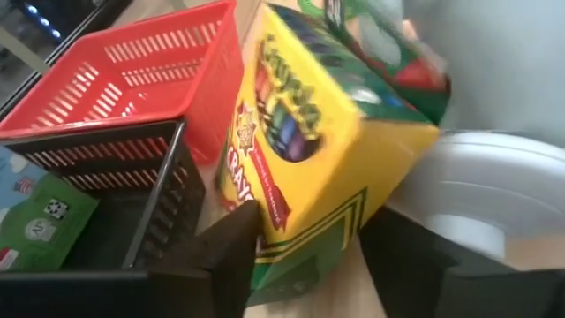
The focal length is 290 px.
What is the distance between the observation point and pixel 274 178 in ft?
0.294

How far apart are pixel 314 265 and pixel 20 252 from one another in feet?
0.551

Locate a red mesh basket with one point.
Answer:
(133, 84)

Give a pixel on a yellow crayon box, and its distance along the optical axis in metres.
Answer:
[323,159], 0.068 metres

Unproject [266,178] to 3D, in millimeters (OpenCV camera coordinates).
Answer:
(-6, 6, 95)

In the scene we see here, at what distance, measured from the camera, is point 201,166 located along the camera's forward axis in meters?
0.199

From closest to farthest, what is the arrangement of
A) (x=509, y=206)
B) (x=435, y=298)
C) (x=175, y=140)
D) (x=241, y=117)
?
(x=435, y=298) → (x=509, y=206) → (x=241, y=117) → (x=175, y=140)

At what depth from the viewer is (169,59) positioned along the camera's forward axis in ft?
0.813

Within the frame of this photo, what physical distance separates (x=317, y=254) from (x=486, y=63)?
76 mm

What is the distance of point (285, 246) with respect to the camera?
3.35 inches

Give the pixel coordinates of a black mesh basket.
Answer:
(133,199)

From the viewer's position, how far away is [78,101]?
0.248 m

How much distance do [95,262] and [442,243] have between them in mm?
195

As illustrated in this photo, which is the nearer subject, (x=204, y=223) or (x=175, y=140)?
(x=175, y=140)

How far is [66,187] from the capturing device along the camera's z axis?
182 millimetres

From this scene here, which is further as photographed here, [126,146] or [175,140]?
[126,146]

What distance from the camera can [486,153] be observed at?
0.080m

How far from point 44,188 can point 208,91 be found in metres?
0.114

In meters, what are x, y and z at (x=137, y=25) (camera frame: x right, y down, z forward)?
(-0.120, -0.112, 0.232)

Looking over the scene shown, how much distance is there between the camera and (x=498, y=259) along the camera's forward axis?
9.3 centimetres
